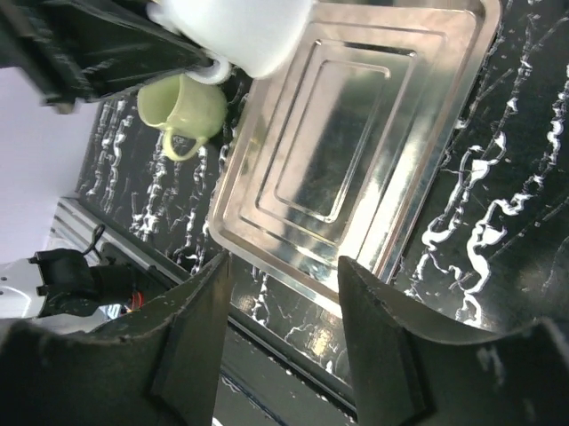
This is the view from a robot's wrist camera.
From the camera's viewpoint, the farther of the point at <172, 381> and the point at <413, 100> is the point at <413, 100>.
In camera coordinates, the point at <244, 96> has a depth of 18.8 inches.
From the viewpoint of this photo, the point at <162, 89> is 18.3 inches away.
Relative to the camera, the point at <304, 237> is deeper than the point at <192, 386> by 12.6 inches.
